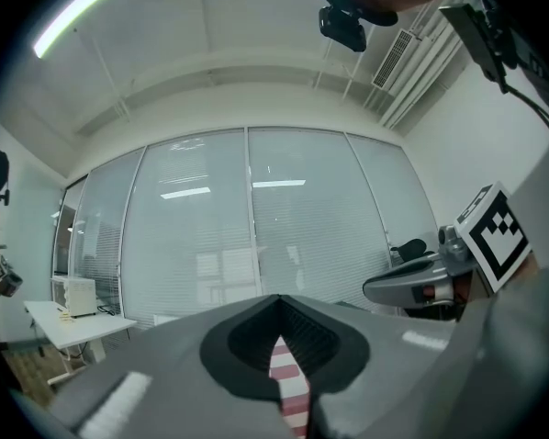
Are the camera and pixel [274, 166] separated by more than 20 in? yes
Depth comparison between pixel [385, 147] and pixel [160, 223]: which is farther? pixel [385, 147]
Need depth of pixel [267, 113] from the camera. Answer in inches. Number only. 50.4
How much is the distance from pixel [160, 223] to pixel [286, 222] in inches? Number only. 35.3
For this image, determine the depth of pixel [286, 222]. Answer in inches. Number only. 36.1
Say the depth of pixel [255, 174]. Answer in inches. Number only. 40.1
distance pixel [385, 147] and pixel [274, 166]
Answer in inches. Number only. 58.6
